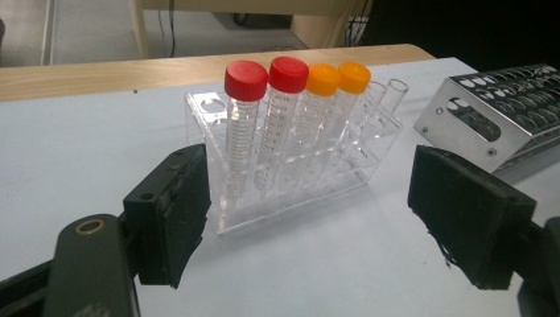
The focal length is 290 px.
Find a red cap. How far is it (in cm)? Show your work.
Location: (246, 73)
Opposite edges: (225, 81), (266, 81)
Size in pixels = 266 − 225 = 41 px
True size ≈ 1.9 cm
Distance from the camera = focal length × true size ÷ size in pixels = 290 × 1.9 ÷ 41 = 13.4 cm
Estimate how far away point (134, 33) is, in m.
1.813
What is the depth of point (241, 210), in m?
0.231
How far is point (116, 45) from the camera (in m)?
1.675
